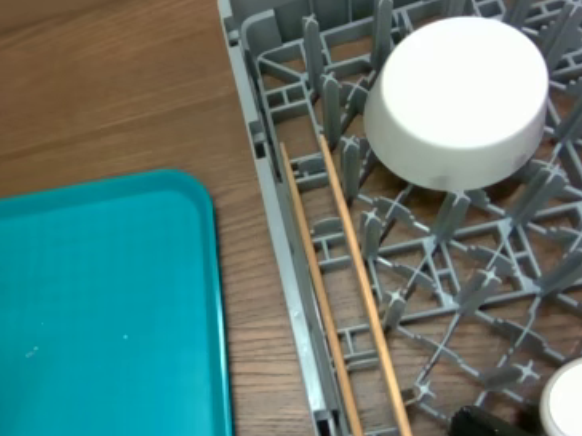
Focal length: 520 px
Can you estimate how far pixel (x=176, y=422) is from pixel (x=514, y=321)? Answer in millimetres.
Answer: approx 251 millimetres
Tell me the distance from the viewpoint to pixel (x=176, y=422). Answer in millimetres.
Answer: Pixel (x=176, y=422) sits about 382 millimetres away.
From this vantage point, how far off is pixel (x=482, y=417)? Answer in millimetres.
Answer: About 92 millimetres.
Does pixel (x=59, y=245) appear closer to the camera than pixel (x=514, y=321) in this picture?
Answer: no
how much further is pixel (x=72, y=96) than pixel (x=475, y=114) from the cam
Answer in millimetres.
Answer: by 165 millimetres
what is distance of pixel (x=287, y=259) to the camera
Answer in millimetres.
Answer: Its depth is about 316 millimetres.
